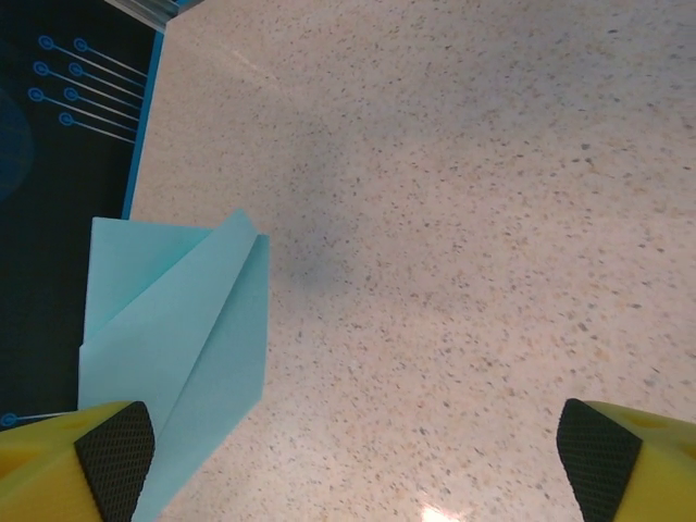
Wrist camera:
<question>How far apart are the jaw tips and the paper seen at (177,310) in meters? Reply in plain English.</question>
<answer>The gap is 0.13 m.</answer>
